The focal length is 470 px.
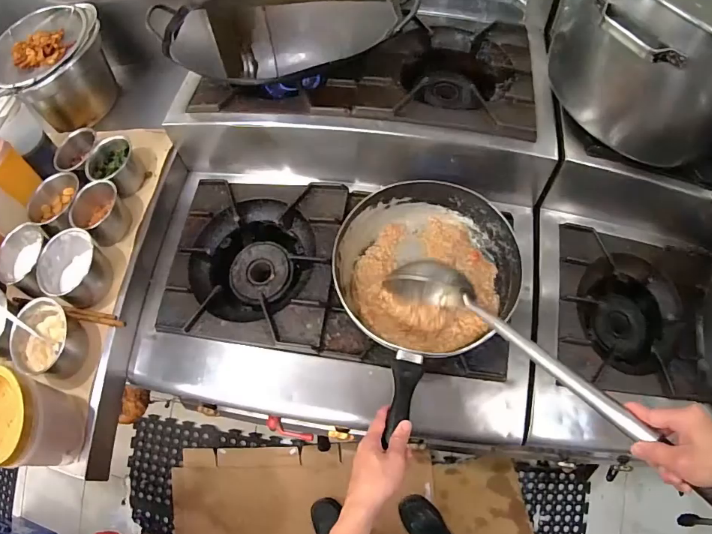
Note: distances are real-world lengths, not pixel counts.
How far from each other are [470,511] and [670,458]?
1043 millimetres

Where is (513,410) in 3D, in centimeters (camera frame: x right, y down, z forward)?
(25.1, 22.5, 68.3)

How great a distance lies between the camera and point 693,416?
31.8 cm

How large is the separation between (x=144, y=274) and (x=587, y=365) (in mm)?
802

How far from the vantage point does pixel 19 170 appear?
71.4cm

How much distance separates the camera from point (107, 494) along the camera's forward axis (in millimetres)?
1226

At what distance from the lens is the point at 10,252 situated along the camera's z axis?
68.8 centimetres

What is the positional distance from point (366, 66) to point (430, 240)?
0.345 m

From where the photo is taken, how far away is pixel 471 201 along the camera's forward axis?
0.730m

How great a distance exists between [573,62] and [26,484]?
199.7 centimetres

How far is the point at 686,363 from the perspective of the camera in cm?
69.6

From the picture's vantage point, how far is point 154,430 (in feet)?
4.339

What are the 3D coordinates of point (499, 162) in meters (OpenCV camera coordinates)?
(0.270, -0.203, 0.844)

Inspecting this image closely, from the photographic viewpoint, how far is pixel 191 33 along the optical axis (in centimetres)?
83.9

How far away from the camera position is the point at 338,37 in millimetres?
1052

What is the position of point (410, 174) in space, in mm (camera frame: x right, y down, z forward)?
(103, -180, 886)

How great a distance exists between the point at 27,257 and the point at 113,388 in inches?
11.81
